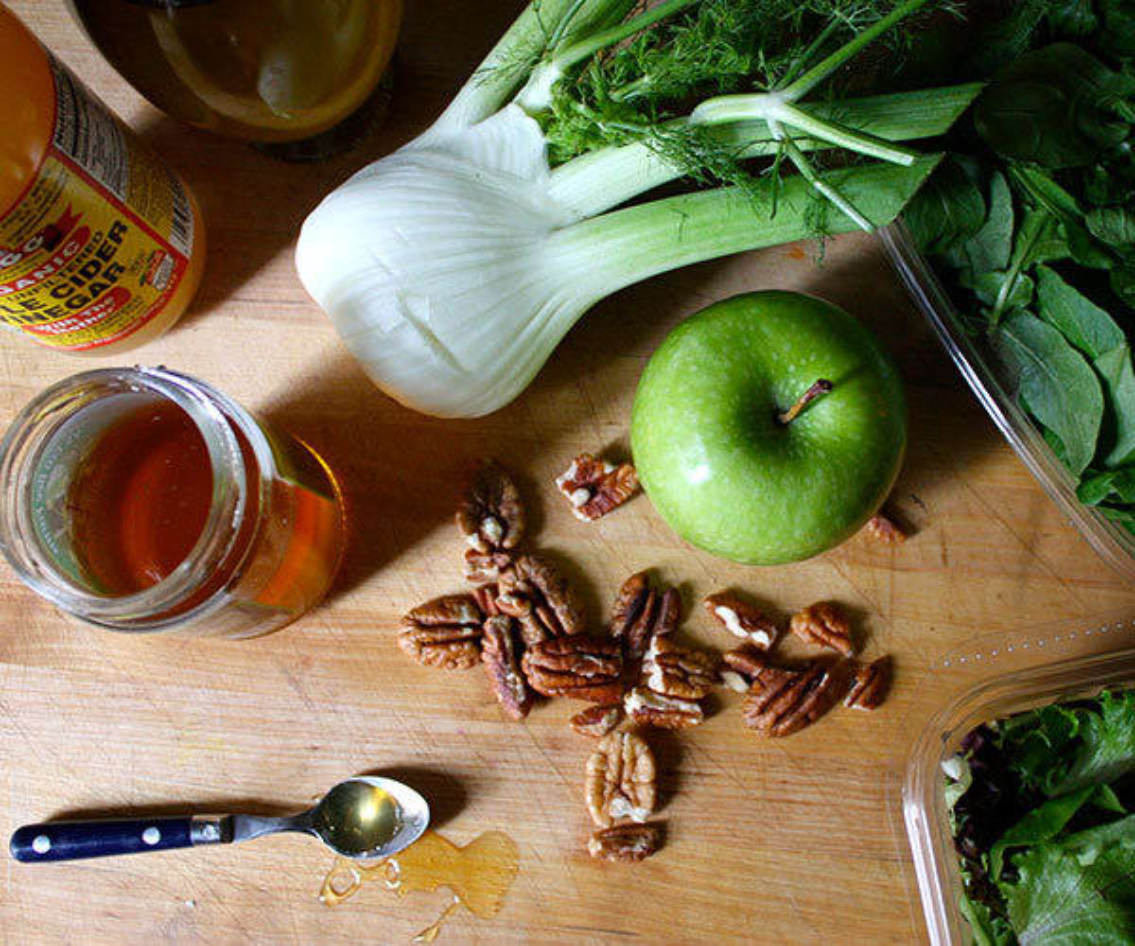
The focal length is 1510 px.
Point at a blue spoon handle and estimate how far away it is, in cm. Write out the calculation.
Position in the image: (112, 837)
Endpoints: (10, 844), (220, 829)
Span in pixels = √((220 - 10)² + (844 - 829)²) = 211 px
Actual span ≈ 6.6 cm
Depth = focal length · actual span / span in pixels = 1510 · 6.6 / 211 = 47.2 cm
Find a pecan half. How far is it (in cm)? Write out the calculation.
Position in the image: (791, 697)
Endpoints: (746, 716), (842, 676)
Span in pixels = √((842 - 746)² + (716 - 676)²) = 104 px
Actual span ≈ 3.3 cm
Depth = focal length · actual span / span in pixels = 1510 · 3.3 / 104 = 47.9 cm
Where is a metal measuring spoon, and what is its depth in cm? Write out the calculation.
Position in the image: (331, 822)
Endpoints: (10, 844), (426, 814)
Span in pixels = √((426 - 10)² + (844 - 814)²) = 417 px
Actual span ≈ 13.2 cm
Depth = focal length · actual span / span in pixels = 1510 · 13.2 / 417 = 47.8 cm
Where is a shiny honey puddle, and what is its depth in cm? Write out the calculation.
Position in the image: (434, 873)
Endpoints: (324, 882), (517, 869)
Span in pixels = √((517 - 324)² + (882 - 869)²) = 193 px
Actual span ≈ 6.2 cm
Depth = focal length · actual span / span in pixels = 1510 · 6.2 / 193 = 48.5 cm
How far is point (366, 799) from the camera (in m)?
0.480
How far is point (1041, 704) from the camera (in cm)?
47.5
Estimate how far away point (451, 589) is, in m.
0.492
